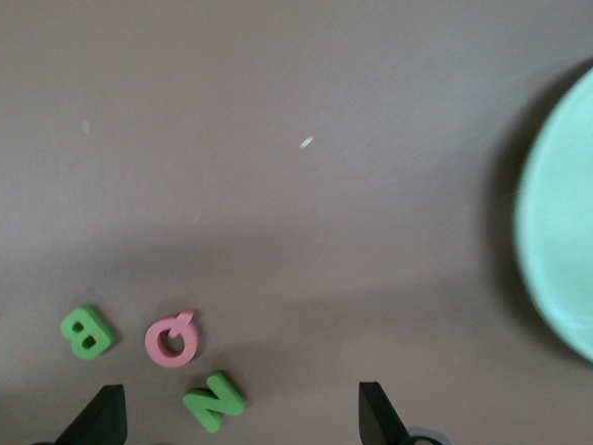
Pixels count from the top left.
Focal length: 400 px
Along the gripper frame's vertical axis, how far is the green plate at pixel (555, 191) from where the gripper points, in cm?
up: 8.4
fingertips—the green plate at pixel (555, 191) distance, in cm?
21.0
